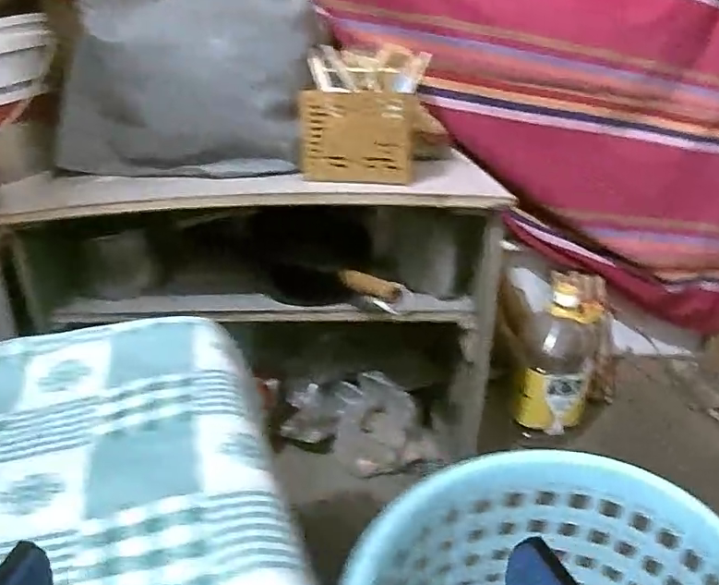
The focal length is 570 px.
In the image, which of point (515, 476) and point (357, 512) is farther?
point (357, 512)

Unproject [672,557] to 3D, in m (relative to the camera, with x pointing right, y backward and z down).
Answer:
(0.210, -0.299, 0.159)

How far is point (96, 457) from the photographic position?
1.151ft

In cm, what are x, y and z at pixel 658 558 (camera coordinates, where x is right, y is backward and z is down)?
(20.4, -30.8, 16.3)

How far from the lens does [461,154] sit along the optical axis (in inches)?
44.01

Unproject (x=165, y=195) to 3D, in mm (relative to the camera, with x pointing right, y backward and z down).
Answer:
(-264, -753, -141)

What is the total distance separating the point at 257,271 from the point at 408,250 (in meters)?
0.267

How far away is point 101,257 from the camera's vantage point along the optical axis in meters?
0.885

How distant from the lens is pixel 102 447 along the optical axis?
0.360 m

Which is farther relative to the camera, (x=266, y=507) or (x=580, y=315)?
(x=580, y=315)

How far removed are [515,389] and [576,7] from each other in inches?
31.24

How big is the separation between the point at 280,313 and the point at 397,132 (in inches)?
12.87

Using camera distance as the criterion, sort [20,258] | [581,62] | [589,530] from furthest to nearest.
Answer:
[581,62] > [20,258] > [589,530]

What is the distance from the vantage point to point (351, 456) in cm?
102.2

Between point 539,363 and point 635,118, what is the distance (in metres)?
0.566

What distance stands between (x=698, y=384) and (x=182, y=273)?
1.331m

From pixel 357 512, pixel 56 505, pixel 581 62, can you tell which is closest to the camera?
pixel 56 505

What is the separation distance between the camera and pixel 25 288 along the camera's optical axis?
2.635 ft

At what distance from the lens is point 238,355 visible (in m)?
0.531

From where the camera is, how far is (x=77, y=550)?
0.274 metres

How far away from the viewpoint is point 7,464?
33.8 cm

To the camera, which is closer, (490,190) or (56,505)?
(56,505)

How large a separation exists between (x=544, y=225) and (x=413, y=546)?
1037 mm
